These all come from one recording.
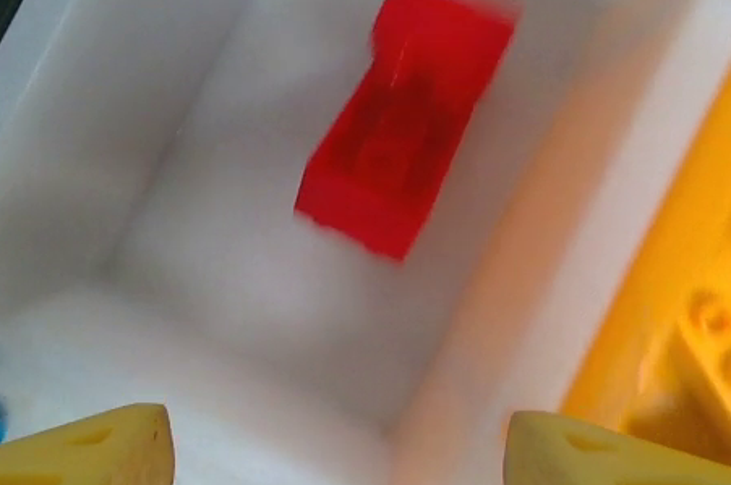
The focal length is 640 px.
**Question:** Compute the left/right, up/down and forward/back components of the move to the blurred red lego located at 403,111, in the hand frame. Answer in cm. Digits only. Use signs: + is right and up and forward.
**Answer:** (1.6, 2.2, 9.0)

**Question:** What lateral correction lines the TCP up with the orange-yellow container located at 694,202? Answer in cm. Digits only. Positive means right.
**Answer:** 6.0

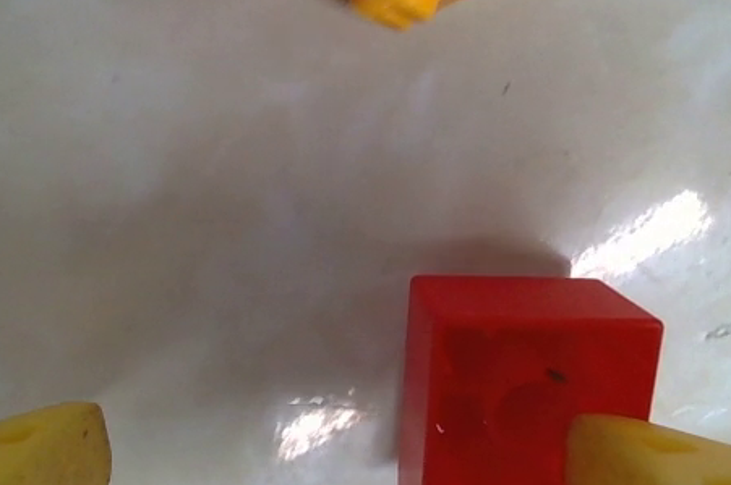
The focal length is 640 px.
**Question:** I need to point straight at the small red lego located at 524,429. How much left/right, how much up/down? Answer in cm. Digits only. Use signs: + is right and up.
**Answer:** (2.6, 0.5)

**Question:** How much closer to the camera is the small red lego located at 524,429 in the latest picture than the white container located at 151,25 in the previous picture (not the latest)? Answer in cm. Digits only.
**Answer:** 6.2

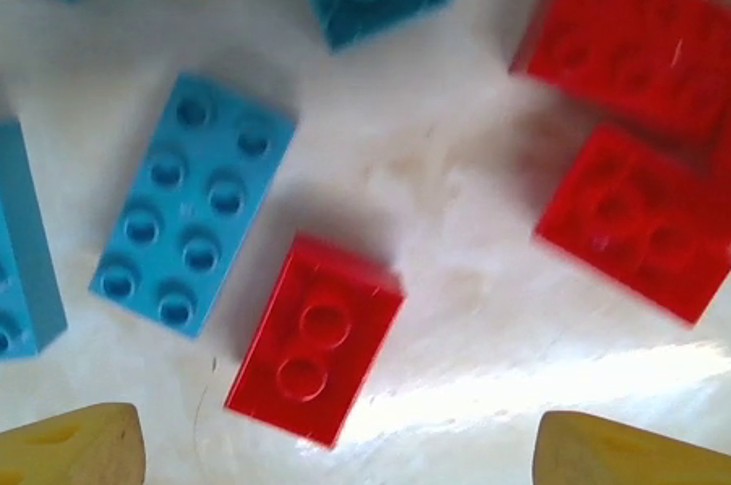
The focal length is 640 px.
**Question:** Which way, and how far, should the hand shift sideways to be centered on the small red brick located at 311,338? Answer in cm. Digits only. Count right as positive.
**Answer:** -0.7

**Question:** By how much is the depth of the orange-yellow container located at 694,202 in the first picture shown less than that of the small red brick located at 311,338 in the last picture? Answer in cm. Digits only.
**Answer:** 5.8

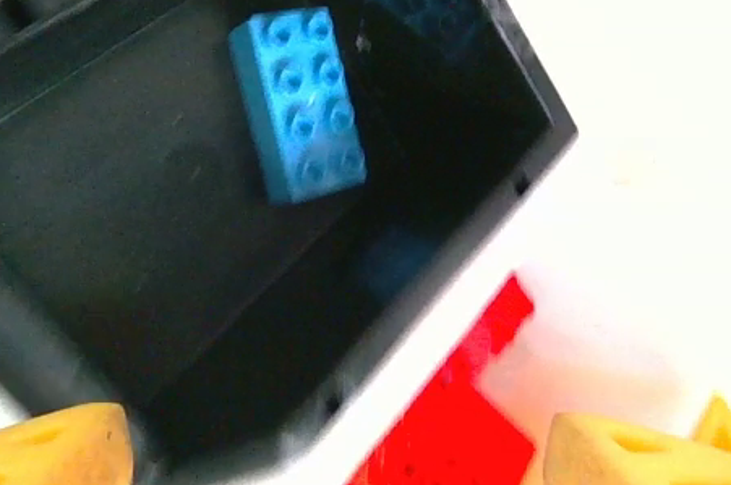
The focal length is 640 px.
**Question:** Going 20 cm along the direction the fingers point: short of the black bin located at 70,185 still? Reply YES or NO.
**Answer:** NO

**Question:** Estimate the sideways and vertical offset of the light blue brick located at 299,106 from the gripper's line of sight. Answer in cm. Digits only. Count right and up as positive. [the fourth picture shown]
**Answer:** (-1.4, 0.6)

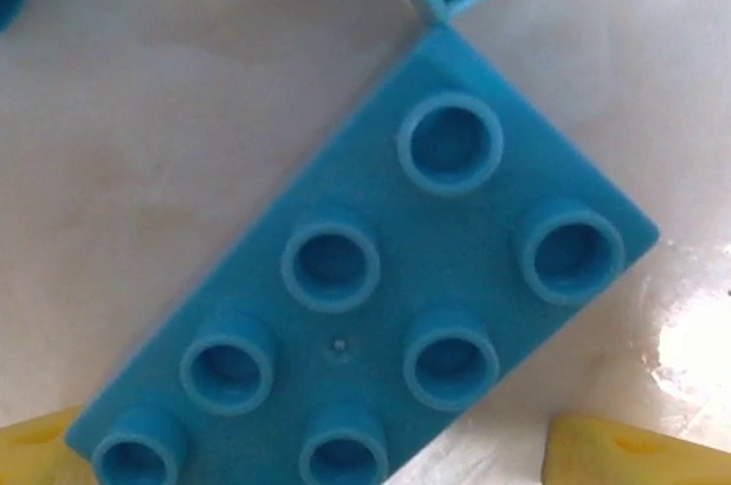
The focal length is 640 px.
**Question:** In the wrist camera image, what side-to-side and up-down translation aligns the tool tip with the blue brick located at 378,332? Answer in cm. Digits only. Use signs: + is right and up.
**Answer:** (0.4, 3.0)

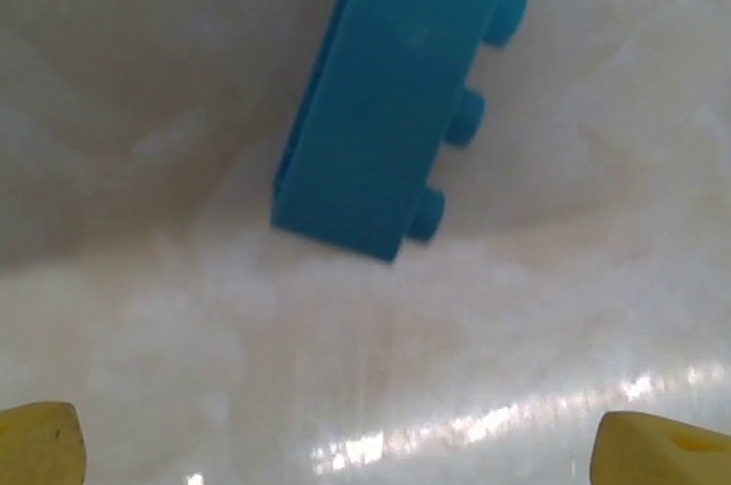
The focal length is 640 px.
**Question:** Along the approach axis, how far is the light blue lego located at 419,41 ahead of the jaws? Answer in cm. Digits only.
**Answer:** 1.8

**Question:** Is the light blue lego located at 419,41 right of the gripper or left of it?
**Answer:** right

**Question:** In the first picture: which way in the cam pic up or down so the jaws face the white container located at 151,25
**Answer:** up

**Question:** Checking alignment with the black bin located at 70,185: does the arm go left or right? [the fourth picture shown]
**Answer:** left

